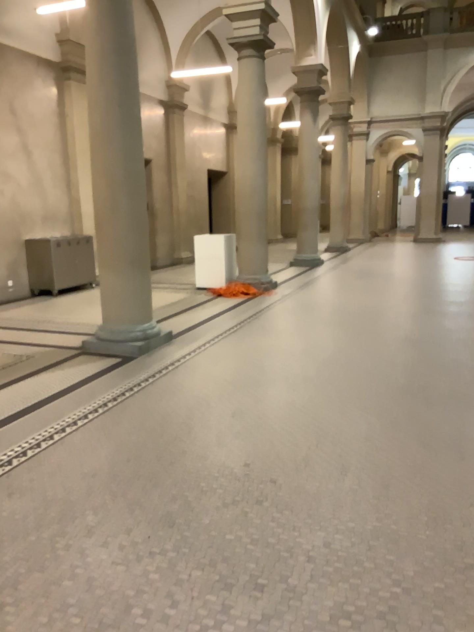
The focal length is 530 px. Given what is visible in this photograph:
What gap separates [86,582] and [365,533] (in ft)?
4.08

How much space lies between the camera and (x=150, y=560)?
229 centimetres

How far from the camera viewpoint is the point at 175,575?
7.21 ft

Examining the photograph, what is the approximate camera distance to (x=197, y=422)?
3.80 meters

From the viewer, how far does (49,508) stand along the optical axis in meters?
2.71

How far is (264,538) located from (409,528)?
2.25ft

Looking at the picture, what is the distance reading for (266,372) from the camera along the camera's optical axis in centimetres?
486

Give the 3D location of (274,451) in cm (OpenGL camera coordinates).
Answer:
(24, -89, -330)

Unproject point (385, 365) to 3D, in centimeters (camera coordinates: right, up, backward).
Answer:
(138, -52, -492)

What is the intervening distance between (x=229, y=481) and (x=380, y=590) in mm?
1060

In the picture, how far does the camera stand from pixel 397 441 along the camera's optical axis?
11.1 feet

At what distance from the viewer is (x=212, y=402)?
13.7 ft

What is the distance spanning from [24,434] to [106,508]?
3.95 ft

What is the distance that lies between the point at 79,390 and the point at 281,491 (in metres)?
2.29

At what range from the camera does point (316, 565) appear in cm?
224

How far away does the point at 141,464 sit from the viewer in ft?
10.4

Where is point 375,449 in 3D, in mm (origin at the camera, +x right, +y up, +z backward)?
(863, -869, -3285)
